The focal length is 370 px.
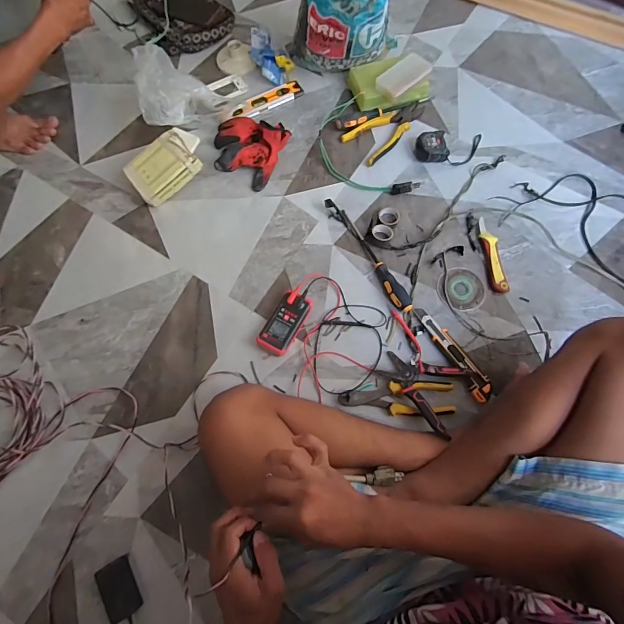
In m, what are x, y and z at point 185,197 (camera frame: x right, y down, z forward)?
(-0.279, -0.253, 0.818)

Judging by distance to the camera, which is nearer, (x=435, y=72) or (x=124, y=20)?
(x=435, y=72)

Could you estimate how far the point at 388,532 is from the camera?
0.399 m

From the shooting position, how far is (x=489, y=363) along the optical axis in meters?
0.686

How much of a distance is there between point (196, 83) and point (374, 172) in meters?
0.443

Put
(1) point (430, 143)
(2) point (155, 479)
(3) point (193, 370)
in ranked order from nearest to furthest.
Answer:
(2) point (155, 479)
(3) point (193, 370)
(1) point (430, 143)

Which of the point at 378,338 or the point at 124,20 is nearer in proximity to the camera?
the point at 378,338

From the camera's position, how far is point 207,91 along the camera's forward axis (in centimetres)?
85.1

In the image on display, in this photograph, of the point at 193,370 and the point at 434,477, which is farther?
the point at 193,370

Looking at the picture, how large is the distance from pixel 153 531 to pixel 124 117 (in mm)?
926

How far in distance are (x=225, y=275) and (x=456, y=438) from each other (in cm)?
51.3

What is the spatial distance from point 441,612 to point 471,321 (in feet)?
1.524

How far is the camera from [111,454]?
63.8 centimetres

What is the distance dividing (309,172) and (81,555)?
2.702 feet

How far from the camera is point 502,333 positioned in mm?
700

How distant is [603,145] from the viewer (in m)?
0.842

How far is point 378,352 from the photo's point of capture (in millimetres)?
694

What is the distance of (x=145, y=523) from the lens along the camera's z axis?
1.972 feet

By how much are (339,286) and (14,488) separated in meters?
0.656

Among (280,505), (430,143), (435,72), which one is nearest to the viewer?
(280,505)

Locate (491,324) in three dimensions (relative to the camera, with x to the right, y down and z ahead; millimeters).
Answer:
(343, 24, 709)

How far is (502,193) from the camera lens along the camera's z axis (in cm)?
80.6

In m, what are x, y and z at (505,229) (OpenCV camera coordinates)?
(0.408, -0.173, 0.781)
